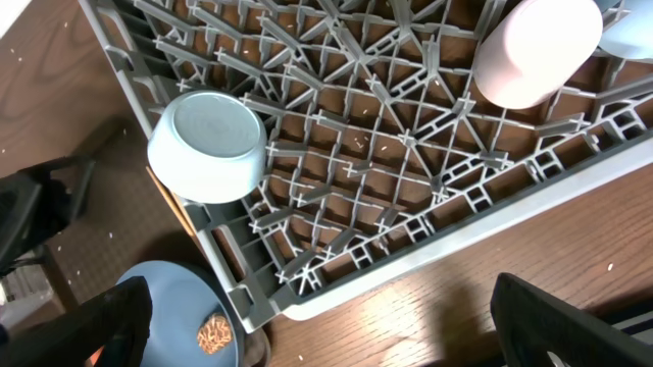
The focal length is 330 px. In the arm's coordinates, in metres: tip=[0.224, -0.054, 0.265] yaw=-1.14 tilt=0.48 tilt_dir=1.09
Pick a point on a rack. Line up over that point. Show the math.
Rack: at (329, 292)
Going straight down, the gripper lands at: (401, 202)
Error right in the image ≈ -0.073 m
Error up in the image ≈ -0.100 m
Image right, in the arm's axes = (cos(yaw), sin(yaw)) = (cos(-1.14), sin(-1.14)) = (0.418, -0.909)
Image up, in the arm's axes = (-sin(yaw), cos(yaw)) = (0.909, 0.418)
Move = error right * image right + error up * image up = -0.073 * (0.418, -0.909) + (-0.100) * (0.909, 0.418) = (-0.121, 0.025) m
Target = tip + move = (0.224, -0.054) + (-0.121, 0.025) = (0.103, -0.029) m
Distance to move = sqrt((-0.121)^2 + 0.025^2) = 0.124 m
Lined up already (within 0.02 m)? 0.124 >= 0.02, so no
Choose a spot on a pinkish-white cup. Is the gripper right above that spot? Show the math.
Pinkish-white cup: at (536, 46)
Going straight down, the gripper lands at: (401, 202)
Error right in the image ≈ 0.095 m
Error up in the image ≈ 0.119 m
Image right, in the arm's axes = (cos(yaw), sin(yaw)) = (cos(-1.14), sin(-1.14)) = (0.418, -0.909)
Image up, in the arm's axes = (-sin(yaw), cos(yaw)) = (0.909, 0.418)
Move = error right * image right + error up * image up = 0.095 * (0.418, -0.909) + 0.119 * (0.909, 0.418) = (0.148, -0.037) m
Target = tip + move = (0.224, -0.054) + (0.148, -0.037) = (0.372, -0.091) m
Distance to move = sqrt(0.148^2 + (-0.037)^2) = 0.153 m
Lined up (within 0.02 m)? 0.153 >= 0.02, so no
